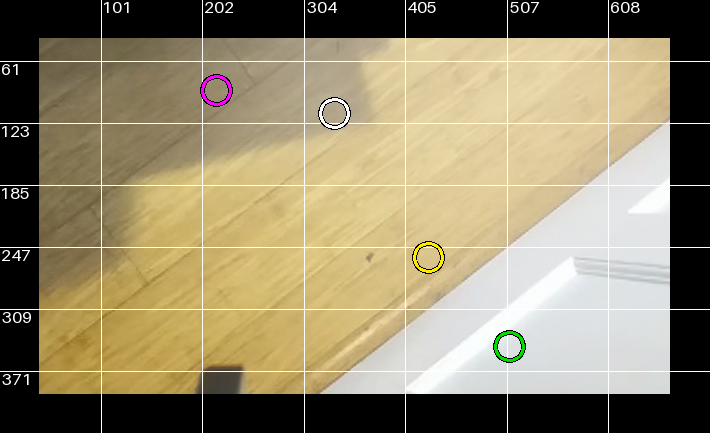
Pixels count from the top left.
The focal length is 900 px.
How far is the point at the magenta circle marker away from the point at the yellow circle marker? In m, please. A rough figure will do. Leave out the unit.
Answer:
0.4
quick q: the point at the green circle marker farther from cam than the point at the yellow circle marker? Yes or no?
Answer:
no
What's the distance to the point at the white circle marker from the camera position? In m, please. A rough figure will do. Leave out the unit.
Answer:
1.3
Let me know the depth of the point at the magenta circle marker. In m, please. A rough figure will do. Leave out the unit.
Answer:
1.3
